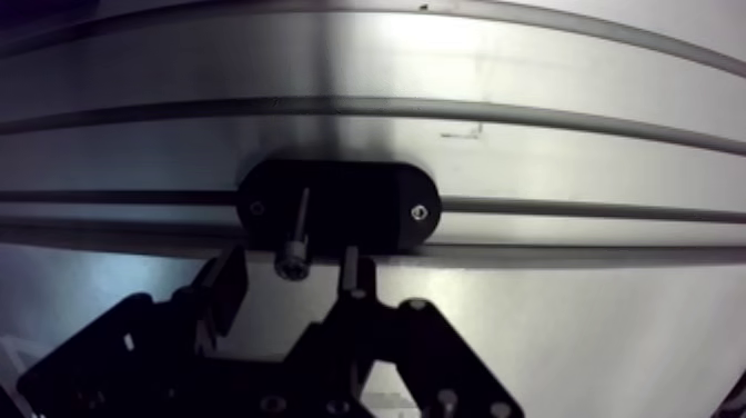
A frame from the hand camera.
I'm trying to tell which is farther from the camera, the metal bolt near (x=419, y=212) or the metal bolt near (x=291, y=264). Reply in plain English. The metal bolt near (x=419, y=212) is further away.
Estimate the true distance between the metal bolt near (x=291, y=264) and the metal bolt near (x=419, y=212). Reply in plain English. Straight line: 2.8 inches.
